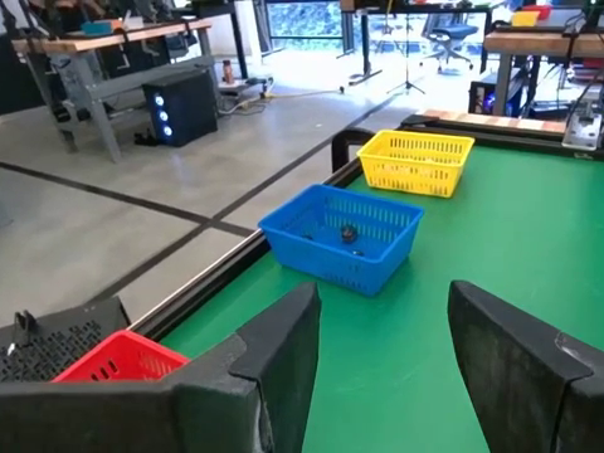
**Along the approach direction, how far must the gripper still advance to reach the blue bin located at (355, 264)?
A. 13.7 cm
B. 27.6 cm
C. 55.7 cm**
B.

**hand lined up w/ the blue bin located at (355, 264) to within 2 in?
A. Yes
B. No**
B.

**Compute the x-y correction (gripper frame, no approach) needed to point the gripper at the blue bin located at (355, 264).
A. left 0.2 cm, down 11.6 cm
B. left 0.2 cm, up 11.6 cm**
A.

